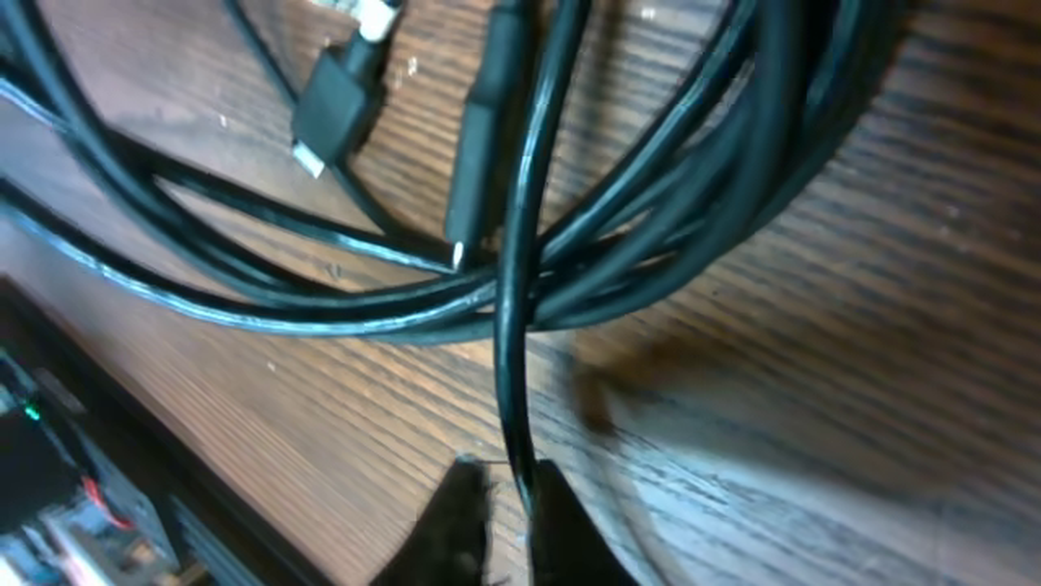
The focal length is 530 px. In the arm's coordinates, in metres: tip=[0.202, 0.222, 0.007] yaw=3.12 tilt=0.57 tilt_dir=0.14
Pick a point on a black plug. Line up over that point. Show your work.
Black plug: at (345, 91)
Spot straight below the gripper: (562, 423)
Gap right in the picture ~ -0.046 m
Gap up in the picture ~ 0.061 m
Picture right, in the arm's axes = (cos(yaw), sin(yaw)) = (cos(3.12), sin(3.12)) = (-1.000, 0.022)
Picture up, in the arm's axes = (-sin(yaw), cos(yaw)) = (-0.022, -1.000)
Move = gap right * picture right + gap up * picture up = -0.046 * (-1.000, 0.022) + 0.061 * (-0.022, -1.000) = (0.045, -0.062) m
Target = tip + move = (0.202, 0.222) + (0.045, -0.062) = (0.247, 0.160) m
Distance to move = sqrt(0.045**2 + (-0.062)**2) = 0.077 m
Lined up before moving (within 0.02 m)? 0.077 >= 0.02, so no
